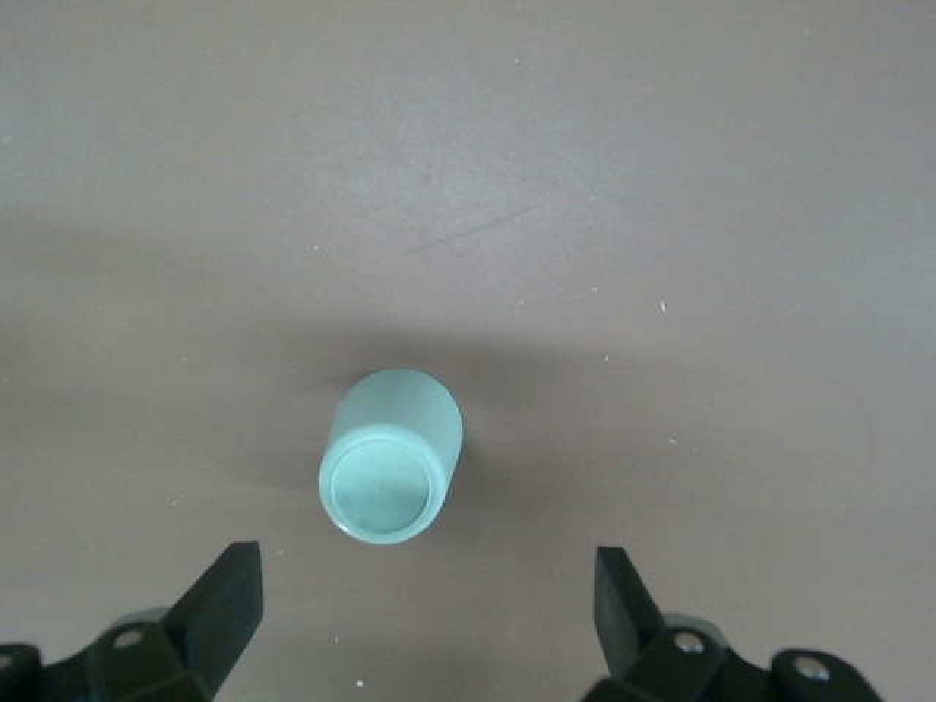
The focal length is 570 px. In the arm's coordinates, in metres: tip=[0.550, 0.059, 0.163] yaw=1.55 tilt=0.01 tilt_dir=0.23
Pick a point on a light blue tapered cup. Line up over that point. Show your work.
Light blue tapered cup: pixel (395, 439)
Spot straight below the gripper: (444, 461)
Offset right in the picture: about -0.020 m
Offset up in the picture: about 0.013 m
Picture right, in the arm's axes = (cos(yaw), sin(yaw)) = (cos(1.55), sin(1.55)) = (0.021, 1.000)
Picture up, in the arm's axes = (-sin(yaw), cos(yaw)) = (-1.000, 0.021)
Move = offset right * picture right + offset up * picture up = -0.020 * (0.021, 1.000) + 0.013 * (-1.000, 0.021) = (-0.013, -0.020) m
Target = tip + move = (0.550, 0.059) + (-0.013, -0.020) = (0.537, 0.039) m
Distance to move = sqrt((-0.013)^2 + (-0.020)^2) = 0.024 m
Lined up before moving (within 0.02 m)? 0.024 >= 0.02, so no
